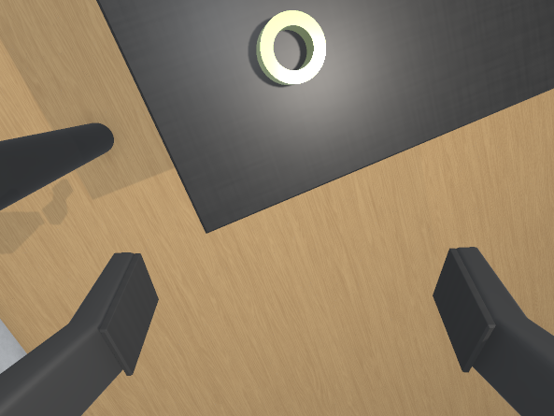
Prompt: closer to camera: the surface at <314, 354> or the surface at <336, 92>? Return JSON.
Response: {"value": "surface at <336, 92>"}

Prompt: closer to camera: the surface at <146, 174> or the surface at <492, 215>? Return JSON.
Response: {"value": "surface at <146, 174>"}

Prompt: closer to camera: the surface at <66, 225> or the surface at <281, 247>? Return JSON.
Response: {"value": "surface at <66, 225>"}

